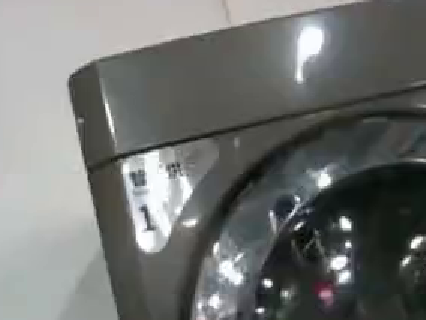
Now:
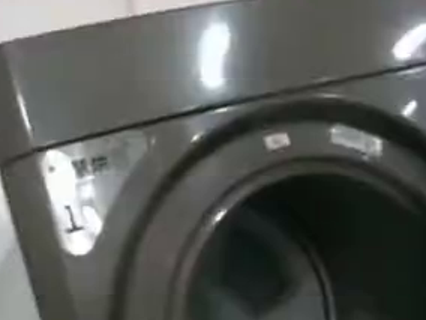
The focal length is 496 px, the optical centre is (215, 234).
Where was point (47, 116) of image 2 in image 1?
[135, 124]
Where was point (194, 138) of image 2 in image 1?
[269, 146]
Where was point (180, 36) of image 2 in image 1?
[259, 47]
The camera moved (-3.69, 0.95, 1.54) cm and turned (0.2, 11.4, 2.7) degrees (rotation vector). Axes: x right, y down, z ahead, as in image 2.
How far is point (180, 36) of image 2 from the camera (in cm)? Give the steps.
Match in image 1: (259, 47)
Lens distortion: small
Without the rotation = (259, 47) rotated by (-0.2, -11.4, -2.7) degrees = (151, 49)
Parallax in x = 151 - 180 = -29 px
Pixels from centre = 151 - 215 = -64 px
Depth = (focal length * move right - pixels from centre * move ahead) / parallax = (496 * (-3.69) - (-64) * 1.54) / (-29) = (-1830.24 - (-98.56)) / (-29) = -1731.68 / (-29) = 59.7 cm
